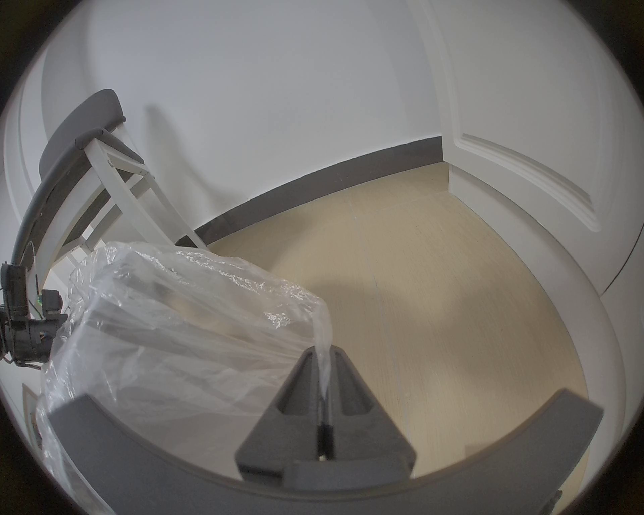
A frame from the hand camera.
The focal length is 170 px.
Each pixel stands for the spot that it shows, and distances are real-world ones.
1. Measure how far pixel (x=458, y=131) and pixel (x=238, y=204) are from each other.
It's about 692 millimetres.
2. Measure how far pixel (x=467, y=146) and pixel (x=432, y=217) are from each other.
It's about 164 millimetres.
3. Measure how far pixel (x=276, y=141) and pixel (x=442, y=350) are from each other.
It's about 636 millimetres.
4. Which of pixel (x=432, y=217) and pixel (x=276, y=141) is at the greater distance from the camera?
It's pixel (x=276, y=141).
